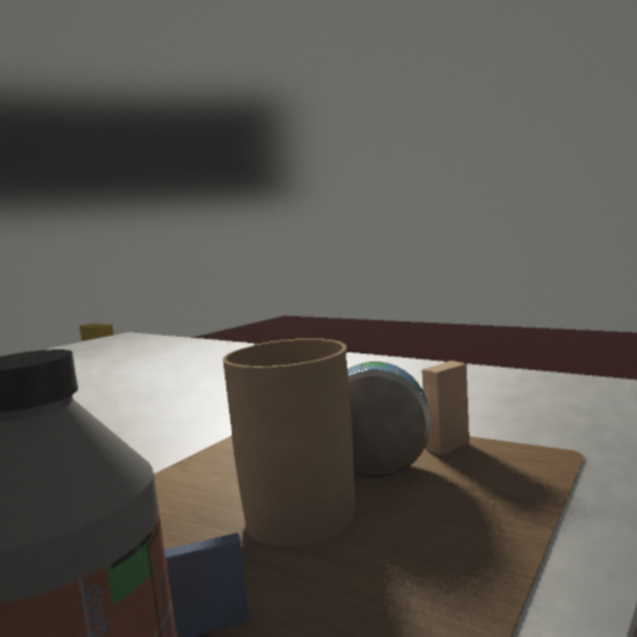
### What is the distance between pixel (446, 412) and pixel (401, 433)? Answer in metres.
0.058 m

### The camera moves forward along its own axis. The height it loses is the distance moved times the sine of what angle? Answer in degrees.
9 deg

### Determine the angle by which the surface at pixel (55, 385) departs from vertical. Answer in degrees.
0 deg

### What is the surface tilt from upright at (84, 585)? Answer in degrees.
0 deg

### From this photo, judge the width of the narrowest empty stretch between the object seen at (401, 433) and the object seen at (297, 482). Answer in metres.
0.011 m

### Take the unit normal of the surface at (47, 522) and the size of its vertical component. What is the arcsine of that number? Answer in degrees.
35 deg

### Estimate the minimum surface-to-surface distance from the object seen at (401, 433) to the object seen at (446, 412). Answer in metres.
0.011 m

